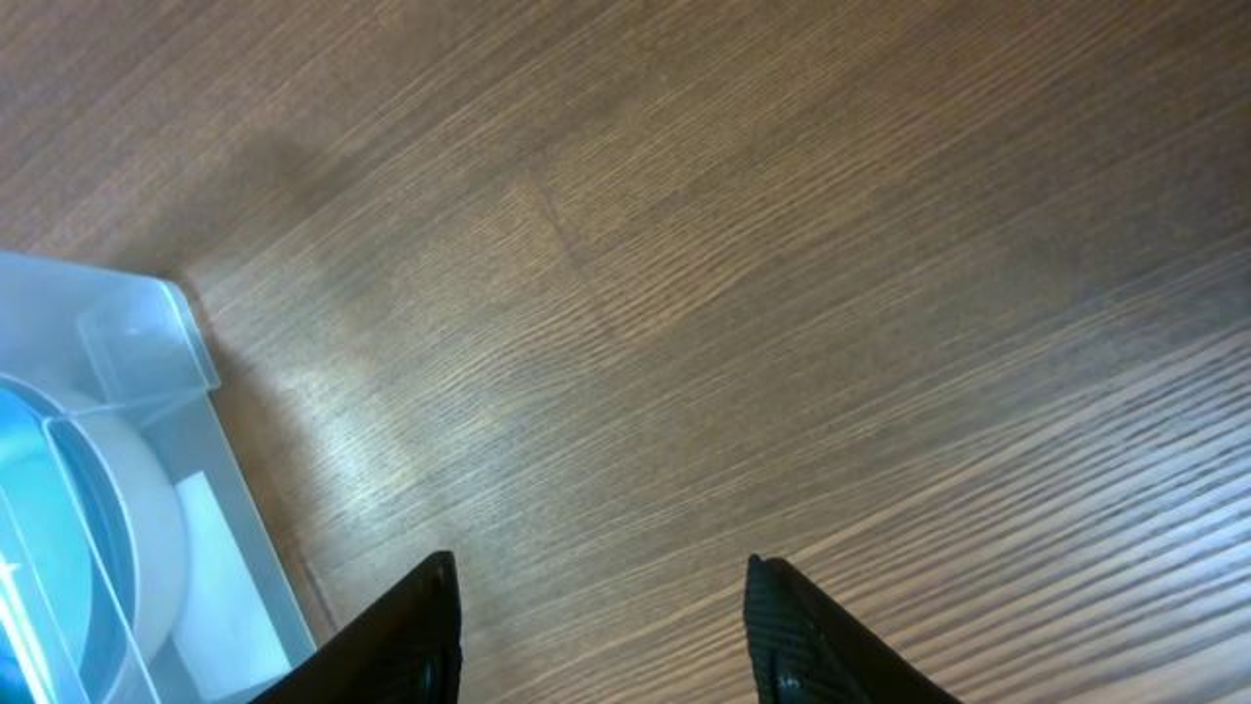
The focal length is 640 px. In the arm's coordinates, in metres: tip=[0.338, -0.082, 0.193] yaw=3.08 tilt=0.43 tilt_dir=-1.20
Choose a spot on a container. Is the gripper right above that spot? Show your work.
Container: at (149, 613)
Where the gripper would land: (706, 407)
Error right in the image ≈ -0.264 m
Error up in the image ≈ -0.102 m
Image right, in the arm's axes = (cos(yaw), sin(yaw)) = (cos(3.08), sin(3.08)) = (-0.998, 0.062)
Image up, in the arm's axes = (-sin(yaw), cos(yaw)) = (-0.062, -0.998)
Move = error right * image right + error up * image up = -0.264 * (-0.998, 0.062) + (-0.102) * (-0.062, -0.998) = (0.270, 0.085) m
Goal = tip + move = (0.338, -0.082) + (0.270, 0.085) = (0.608, 0.003) m
Distance to move = sqrt(0.270^2 + 0.085^2) = 0.283 m
Lined up (within 0.02 m)? 0.283 >= 0.02, so no
